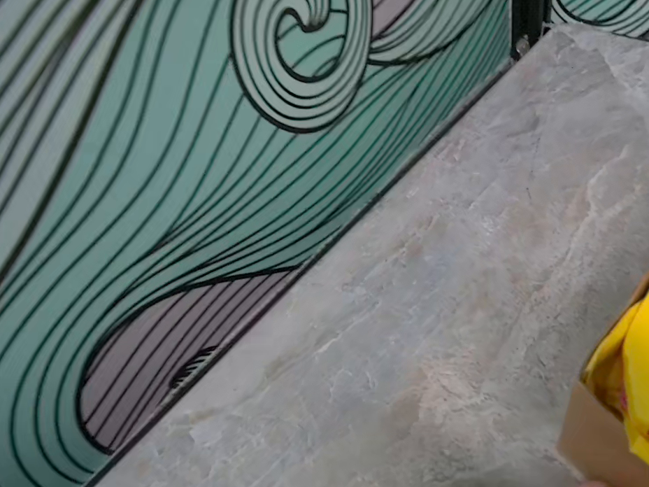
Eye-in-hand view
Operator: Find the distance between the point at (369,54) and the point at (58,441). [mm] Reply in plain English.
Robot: The vector from the point at (369,54) to the point at (58,441) has a length of 292 mm.
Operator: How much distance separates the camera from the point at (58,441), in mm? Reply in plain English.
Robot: The distance between the lens and the point at (58,441) is 285 mm.
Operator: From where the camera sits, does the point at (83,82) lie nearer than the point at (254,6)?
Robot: yes
